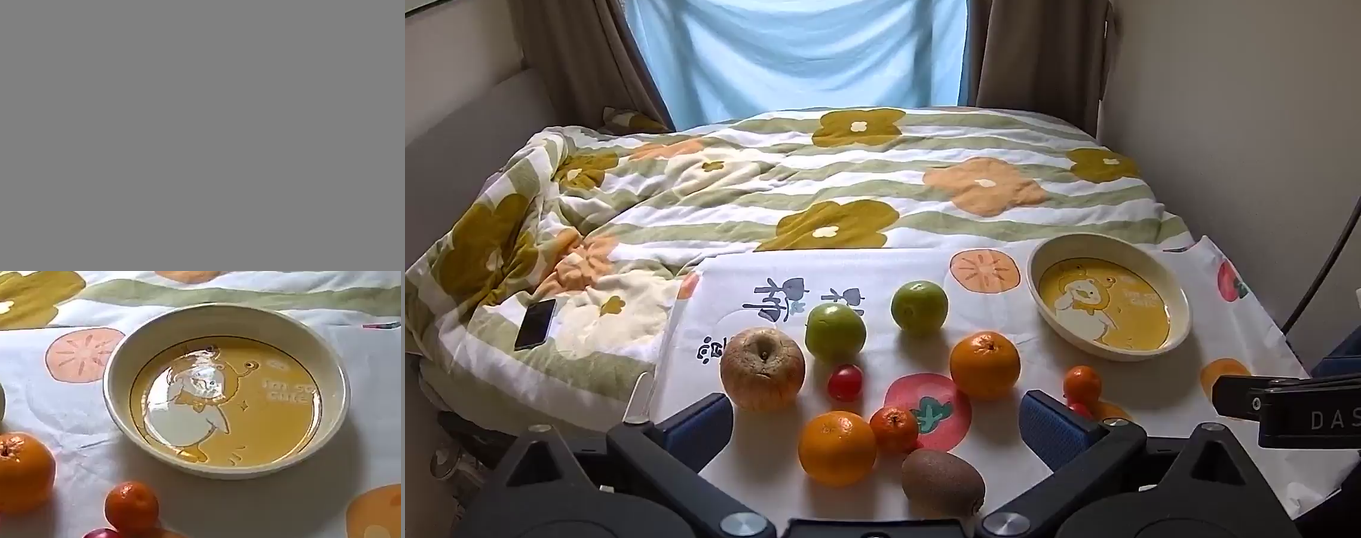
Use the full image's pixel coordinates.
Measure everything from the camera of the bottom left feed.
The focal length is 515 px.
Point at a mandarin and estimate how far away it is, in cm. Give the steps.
Pixel: (131, 508)
Edges: (104, 514), (159, 506)
Size in the image = √((159 − 104)² + (514 − 506)²) = 56 px
True size ≈ 3.7 cm
Depth = focal length × true size ÷ size in the image = 515 × 3.7 ÷ 56 = 34.0 cm
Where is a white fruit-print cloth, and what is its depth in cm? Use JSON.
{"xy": [264, 527], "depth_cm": 35.4}
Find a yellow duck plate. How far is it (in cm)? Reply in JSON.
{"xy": [228, 391], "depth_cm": 43.6}
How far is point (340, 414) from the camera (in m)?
0.376
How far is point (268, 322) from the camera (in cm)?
46.3
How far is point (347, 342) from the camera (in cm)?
48.3
